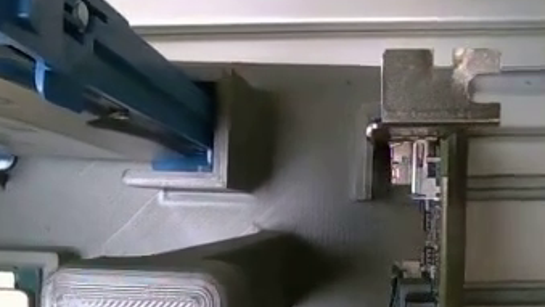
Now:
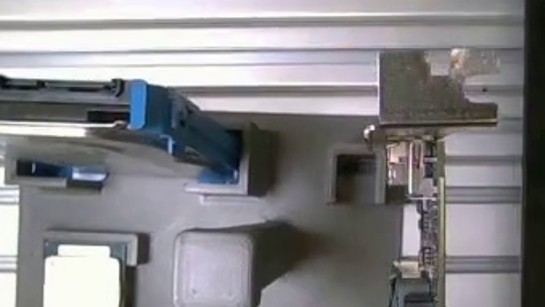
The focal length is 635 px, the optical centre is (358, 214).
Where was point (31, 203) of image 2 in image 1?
out of view
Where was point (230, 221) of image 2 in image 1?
[204, 230]
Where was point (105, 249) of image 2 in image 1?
[8, 276]
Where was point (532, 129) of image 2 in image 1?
out of view
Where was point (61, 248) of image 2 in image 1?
out of view
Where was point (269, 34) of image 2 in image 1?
out of view
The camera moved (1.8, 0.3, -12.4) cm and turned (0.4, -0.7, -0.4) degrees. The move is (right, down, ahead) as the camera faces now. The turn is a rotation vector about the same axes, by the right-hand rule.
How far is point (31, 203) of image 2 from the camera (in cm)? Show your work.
Same point in image 1: out of view, so can't triangulate
Depth by eye ~ 35.6 cm
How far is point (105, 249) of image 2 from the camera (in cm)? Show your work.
Same point in image 1: (8, 276)
Lens distortion: small
With the camera's turn undone = (8, 276) rotated by (-0.4, 0.7, 0.4) degrees = (17, 278)
Disparity in x = 17 - 105 = -88 px
Pixels from centre = 17 - 358 = -341 px
Depth = (focal length * move right - pixels from centre * move ahead) / disparity = (635 * 1.8 - (-341) * (-12.4)) / (-88) = (1143 - 4228.4) / (-88) = -3085.4 / (-88) = 35.1 cm
